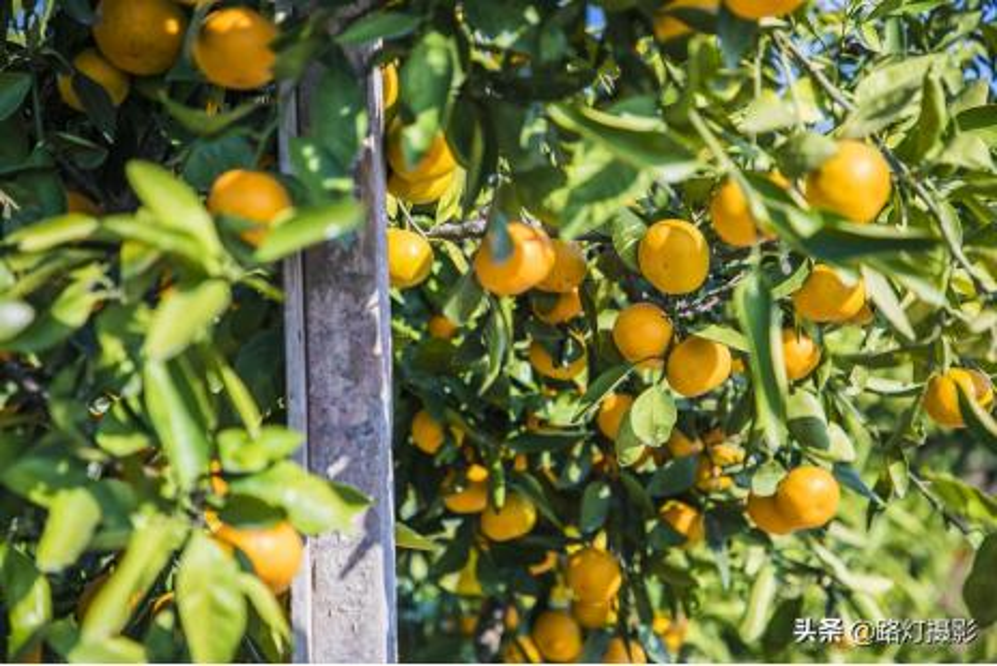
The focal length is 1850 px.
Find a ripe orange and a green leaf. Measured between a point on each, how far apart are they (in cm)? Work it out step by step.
Ripe orange: at (267, 551), depth: about 126.7 cm
Green leaf: at (763, 353), depth: about 126.6 cm
Gap across the image: about 36.6 cm
Depth gap = 126.7 - 126.6 = 0.1 cm
Distance = sqrt(gap across the image^2 + depth gap^2) = sqrt(36.6^2 + 0.1^2) = 36.6 cm
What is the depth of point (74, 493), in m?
1.167
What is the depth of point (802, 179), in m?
1.333
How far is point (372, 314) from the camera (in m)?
1.380
